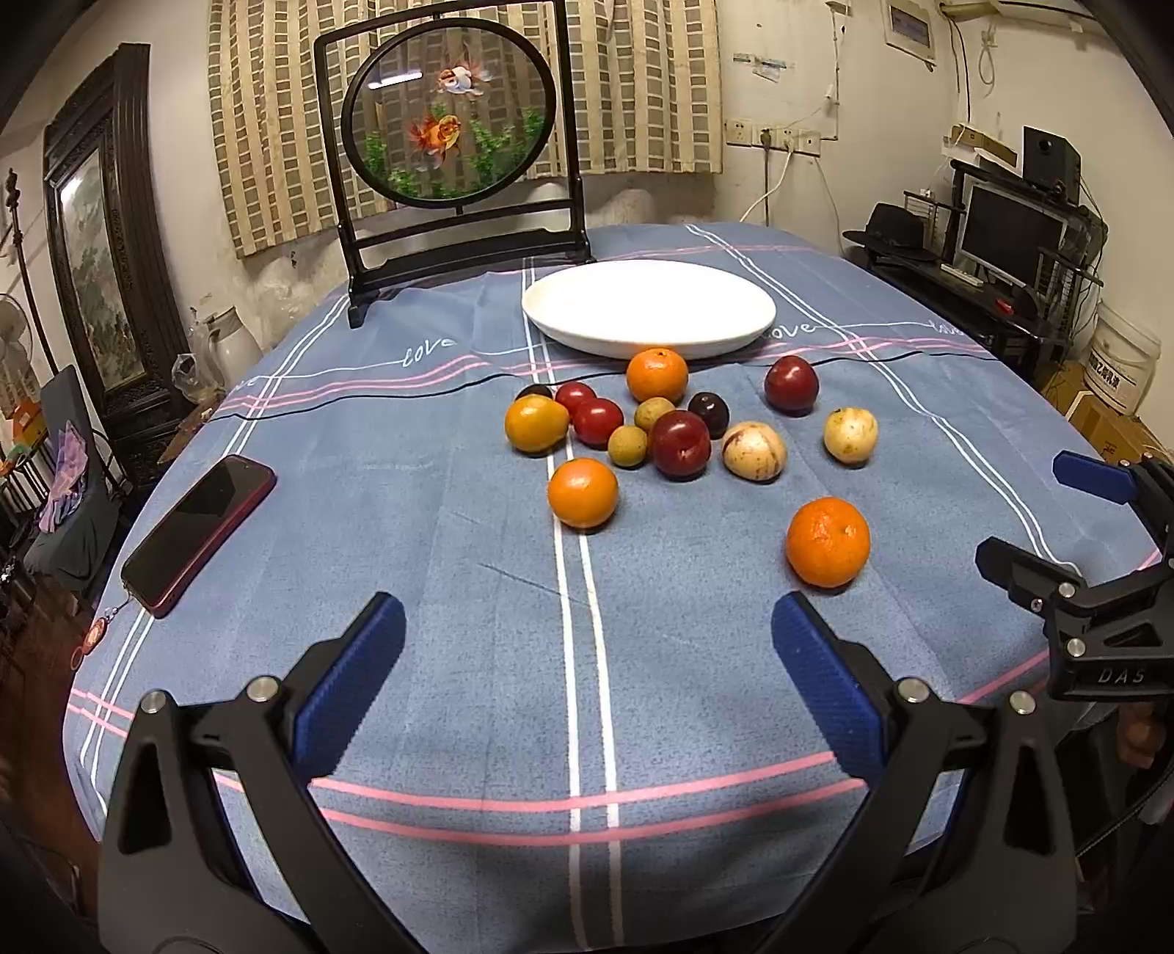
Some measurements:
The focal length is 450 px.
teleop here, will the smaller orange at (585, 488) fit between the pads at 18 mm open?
no
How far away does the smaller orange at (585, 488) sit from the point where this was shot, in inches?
9.0
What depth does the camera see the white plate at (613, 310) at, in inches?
18.2
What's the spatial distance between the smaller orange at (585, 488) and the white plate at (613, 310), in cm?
29.6
